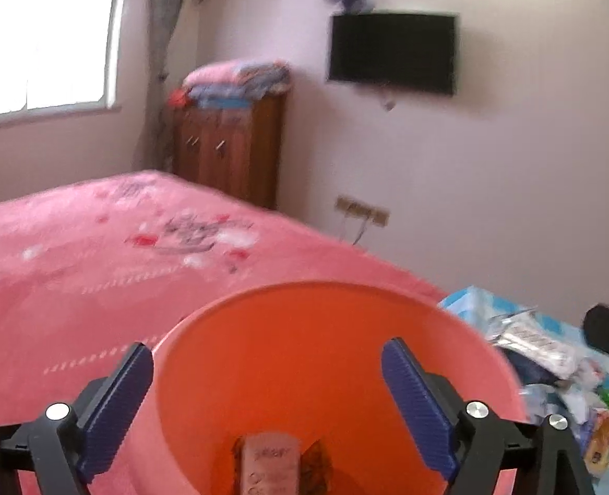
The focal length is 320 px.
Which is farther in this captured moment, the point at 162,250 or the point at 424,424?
the point at 162,250

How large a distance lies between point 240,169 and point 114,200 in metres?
0.971

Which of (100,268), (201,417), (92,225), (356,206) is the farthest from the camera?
(356,206)

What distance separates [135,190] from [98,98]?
1553 millimetres

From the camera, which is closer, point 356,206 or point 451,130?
point 451,130

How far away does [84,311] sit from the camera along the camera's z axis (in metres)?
0.476

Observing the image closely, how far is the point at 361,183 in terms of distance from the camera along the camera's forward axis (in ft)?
5.843

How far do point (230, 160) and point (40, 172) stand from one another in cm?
144.5

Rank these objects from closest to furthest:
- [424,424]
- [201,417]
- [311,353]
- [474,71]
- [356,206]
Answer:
[424,424]
[201,417]
[311,353]
[474,71]
[356,206]

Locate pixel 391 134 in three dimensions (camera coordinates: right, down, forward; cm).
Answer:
(47.1, -59.3, 158.6)

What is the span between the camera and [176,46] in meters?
2.168

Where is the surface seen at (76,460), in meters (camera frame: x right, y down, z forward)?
(-0.052, 0.050, 0.048)

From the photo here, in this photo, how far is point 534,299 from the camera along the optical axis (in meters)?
1.291

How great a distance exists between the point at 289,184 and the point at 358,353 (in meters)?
1.940

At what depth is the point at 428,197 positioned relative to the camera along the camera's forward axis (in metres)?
1.559

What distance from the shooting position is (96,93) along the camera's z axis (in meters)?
1.955

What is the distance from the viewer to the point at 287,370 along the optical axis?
22.9 centimetres

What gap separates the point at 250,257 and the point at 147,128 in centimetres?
216.3

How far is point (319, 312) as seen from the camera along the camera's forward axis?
0.231m

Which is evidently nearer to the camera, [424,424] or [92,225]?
[424,424]

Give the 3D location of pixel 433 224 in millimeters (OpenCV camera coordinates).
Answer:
(674, -123, 1575)

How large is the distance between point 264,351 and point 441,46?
155.7 cm

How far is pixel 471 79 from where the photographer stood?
1.228m
